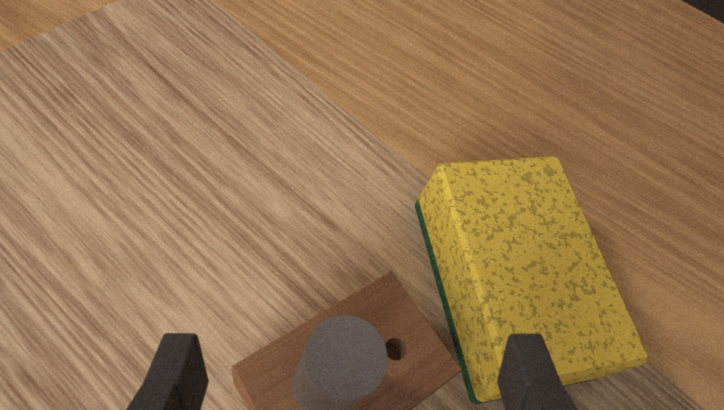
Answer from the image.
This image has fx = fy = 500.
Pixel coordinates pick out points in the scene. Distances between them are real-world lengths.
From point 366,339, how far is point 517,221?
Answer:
Approximately 0.108m.
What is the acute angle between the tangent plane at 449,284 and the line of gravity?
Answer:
Approximately 0 deg.
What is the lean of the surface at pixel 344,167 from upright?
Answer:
Approximately 90 deg.
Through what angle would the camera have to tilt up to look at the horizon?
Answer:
Approximately 58 deg.
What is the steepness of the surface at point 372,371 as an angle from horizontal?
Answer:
Approximately 0 deg.
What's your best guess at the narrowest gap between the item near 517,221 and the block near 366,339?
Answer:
Approximately 0.013m.
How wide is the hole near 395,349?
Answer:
Approximately 0.009m.
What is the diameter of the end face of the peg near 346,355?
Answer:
Approximately 0.024m.
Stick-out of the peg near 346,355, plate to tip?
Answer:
Approximately 0.043m.
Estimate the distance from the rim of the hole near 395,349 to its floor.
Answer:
Approximately 0.008m.
